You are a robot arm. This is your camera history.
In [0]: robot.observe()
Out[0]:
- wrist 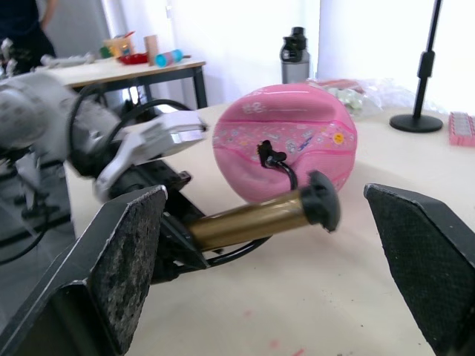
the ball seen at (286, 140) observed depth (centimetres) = 35.3
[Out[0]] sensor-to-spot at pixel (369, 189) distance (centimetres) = 9.8
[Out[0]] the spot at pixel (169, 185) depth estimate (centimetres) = 25.8
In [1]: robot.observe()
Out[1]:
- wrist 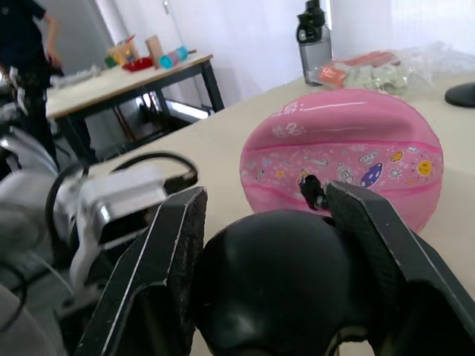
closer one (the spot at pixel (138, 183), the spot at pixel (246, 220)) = spot at pixel (246, 220)
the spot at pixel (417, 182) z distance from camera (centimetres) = 20.9
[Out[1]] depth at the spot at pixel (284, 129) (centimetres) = 27.9
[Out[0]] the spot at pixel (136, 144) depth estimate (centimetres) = 23.4
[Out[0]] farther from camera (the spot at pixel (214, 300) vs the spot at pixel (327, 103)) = spot at pixel (327, 103)
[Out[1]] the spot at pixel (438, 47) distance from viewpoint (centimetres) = 54.3
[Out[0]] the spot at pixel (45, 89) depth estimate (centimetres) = 27.1
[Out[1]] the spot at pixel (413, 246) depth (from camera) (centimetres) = 6.0
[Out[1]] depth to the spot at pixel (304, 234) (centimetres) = 7.0
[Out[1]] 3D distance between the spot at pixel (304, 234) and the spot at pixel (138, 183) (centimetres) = 12.0
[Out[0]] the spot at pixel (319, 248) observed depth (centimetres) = 32.1
